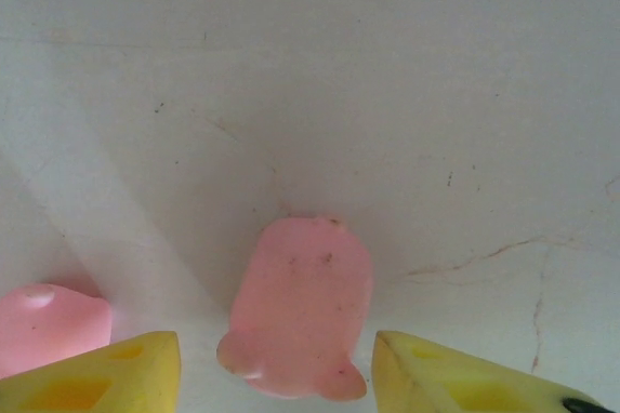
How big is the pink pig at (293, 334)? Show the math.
Physical size ~ 4.0 cm
Endpoints: (290, 398), (301, 217)
Size in the image = sqrt((301 - 290)**2 + (398 - 217)**2) = 181 px
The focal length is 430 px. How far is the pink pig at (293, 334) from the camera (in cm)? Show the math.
Distance from the camera = focal length * physical size / size in the image = 430 * 4.0 / 181 = 9.5 cm
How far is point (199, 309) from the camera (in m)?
0.116
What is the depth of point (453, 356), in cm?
7.7
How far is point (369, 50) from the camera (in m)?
0.103
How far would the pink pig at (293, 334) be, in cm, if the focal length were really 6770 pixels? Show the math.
Distance from the camera = focal length * physical size / size in the image = 6770 * 4.0 / 181 = 149.6 cm
